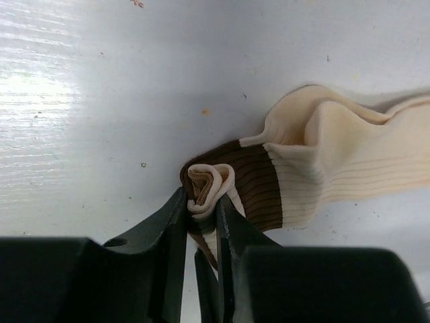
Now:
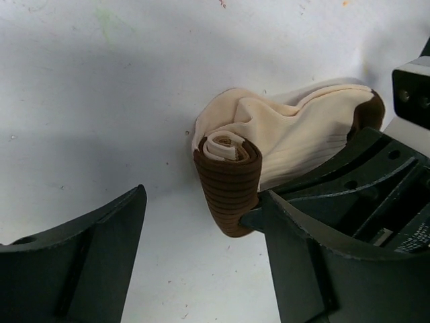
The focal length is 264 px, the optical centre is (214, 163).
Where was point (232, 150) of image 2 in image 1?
moved
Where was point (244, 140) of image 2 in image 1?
moved
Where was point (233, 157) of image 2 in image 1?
moved
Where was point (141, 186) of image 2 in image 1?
on the gripper
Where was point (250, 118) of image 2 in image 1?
moved
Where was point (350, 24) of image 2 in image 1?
out of view
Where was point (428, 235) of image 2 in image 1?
out of view
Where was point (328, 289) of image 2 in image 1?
on the gripper
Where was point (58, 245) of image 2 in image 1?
on the gripper
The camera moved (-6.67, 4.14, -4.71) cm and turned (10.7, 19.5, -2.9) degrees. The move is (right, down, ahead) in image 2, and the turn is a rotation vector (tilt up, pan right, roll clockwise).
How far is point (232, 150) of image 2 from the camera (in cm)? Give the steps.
Match in image 1: it moved, so can't triangulate
Depth: about 15.8 cm
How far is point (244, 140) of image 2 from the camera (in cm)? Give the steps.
Match in image 1: it moved, so can't triangulate
Depth: about 17.2 cm
